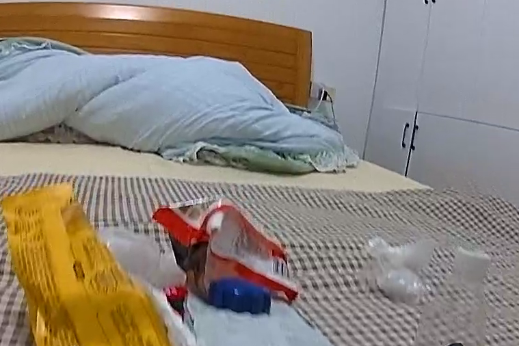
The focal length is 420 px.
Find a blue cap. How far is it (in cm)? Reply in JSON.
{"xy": [233, 294], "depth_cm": 32.9}
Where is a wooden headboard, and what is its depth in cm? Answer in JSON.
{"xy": [275, 53], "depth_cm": 199.6}
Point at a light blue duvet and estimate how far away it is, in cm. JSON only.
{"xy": [180, 109], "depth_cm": 115.2}
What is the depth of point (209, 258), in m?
0.347
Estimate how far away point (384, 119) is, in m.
2.203
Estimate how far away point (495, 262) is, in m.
0.612
